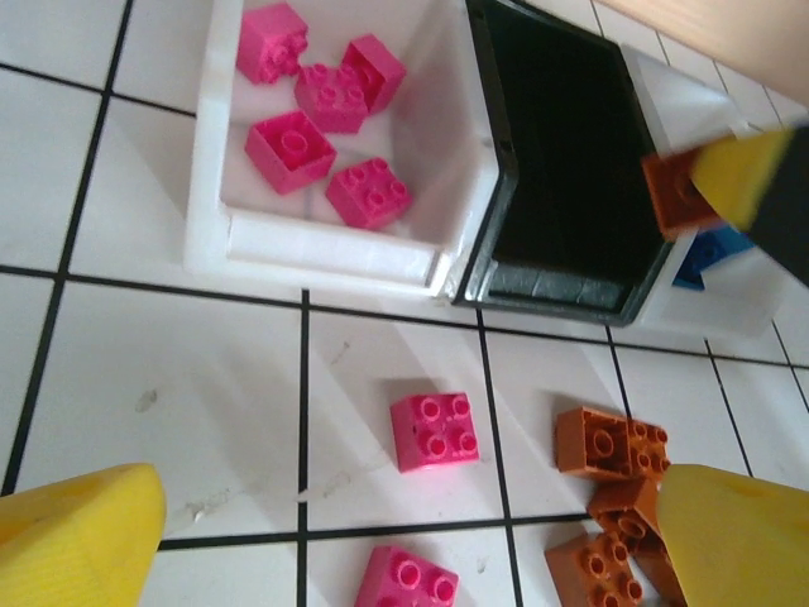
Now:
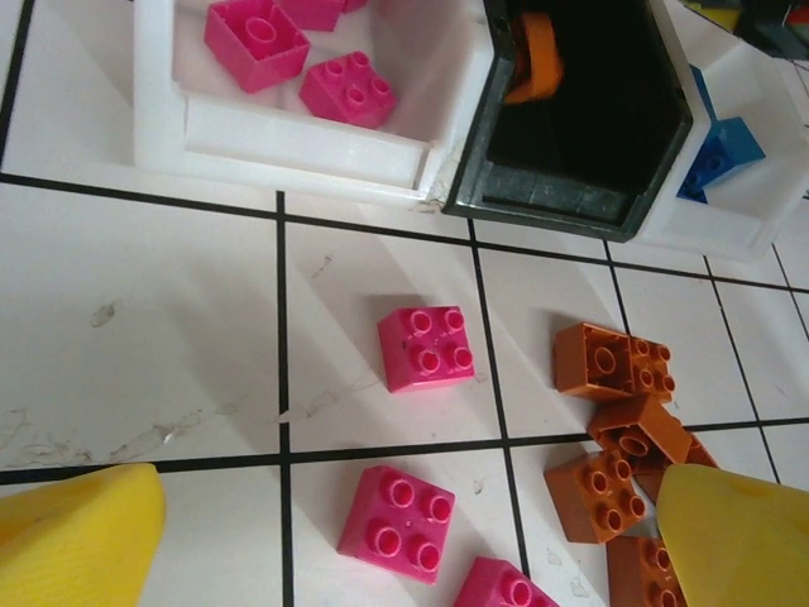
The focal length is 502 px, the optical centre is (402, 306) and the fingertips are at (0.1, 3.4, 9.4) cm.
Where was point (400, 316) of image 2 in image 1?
[411, 403]
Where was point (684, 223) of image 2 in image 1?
[680, 309]
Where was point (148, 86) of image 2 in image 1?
[200, 204]
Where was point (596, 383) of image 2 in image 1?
[594, 466]
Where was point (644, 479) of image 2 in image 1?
[642, 561]
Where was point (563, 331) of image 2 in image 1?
[563, 414]
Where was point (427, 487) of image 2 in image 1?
[433, 568]
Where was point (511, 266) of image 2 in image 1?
[516, 349]
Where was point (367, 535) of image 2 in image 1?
out of view
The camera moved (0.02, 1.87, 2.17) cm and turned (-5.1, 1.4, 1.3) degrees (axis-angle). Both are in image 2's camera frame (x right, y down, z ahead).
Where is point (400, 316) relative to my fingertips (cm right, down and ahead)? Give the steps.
Match in image 1: (411, 403)
Lens distortion: small
Corrected for the turn = (411, 403) rotated by (5.1, -1.4, -1.3) degrees = (400, 357)
Shift in y = 357 - 316 = 41 px
Pixels from centre = 357 - 306 = 51 px
Depth = (focal length * move down - pixels from centre * move ahead) / shift = (502 * 1.87 - 51 * 2.17) / 41 = (938.74 - 110.67) / 41 = 828.07 / 41 = 20.2 cm
Right of the camera = (x - centre x) * depth / focal length = (400 - 402) * 20.2 / 502 = -0.1 cm
Down from the camera = (y - centre y) * depth / focal length = (316 - 306) * 20.2 / 502 = 0.4 cm
From the fingertips = (right, down, depth) - fingertips = (-0.1, 0.4, 20.2) - (0.1, 3.4, 9.4) = (-0.2, -3.0, 10.8) cm
Would the fingertips close on that exact spot? no
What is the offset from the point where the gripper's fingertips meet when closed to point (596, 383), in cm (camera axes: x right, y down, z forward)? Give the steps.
Match in image 1: (594, 466)
Lens distortion: small
Corrected for the turn = (594, 466) rotated by (5.1, -1.4, -1.3) degrees = (579, 413)
Shift in y = 413 - 383 = 30 px
Pixels from centre = 413 - 306 = 107 px
Depth = (focal length * move down - pixels from centre * move ahead) / shift = (502 * 1.87 - 107 * 2.17) / 30 = (938.74 - 232.19) / 30 = 706.55 / 30 = 23.6 cm
Right of the camera = (x - centre x) * depth / focal length = (596 - 402) * 23.6 / 502 = 9.1 cm
Down from the camera = (y - centre y) * depth / focal length = (383 - 306) * 23.6 / 502 = 3.6 cm
From the fingertips = (right, down, depth) - fingertips = (9.1, 3.6, 23.6) - (0.1, 3.4, 9.4) = (9.0, 0.2, 14.2) cm
Would the fingertips close on that exact spot? no
